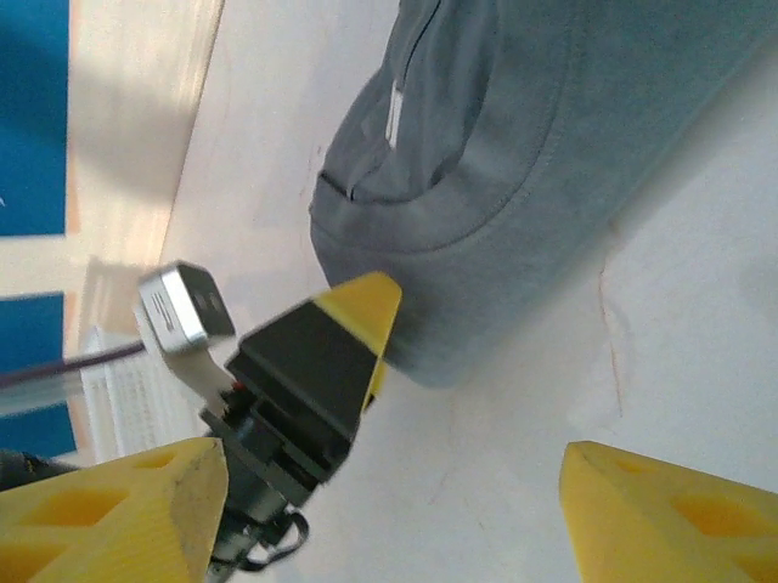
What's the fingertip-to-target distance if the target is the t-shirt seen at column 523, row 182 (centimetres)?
12.8 cm
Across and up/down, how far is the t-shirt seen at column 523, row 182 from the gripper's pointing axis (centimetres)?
5.0 cm right; 2.7 cm up
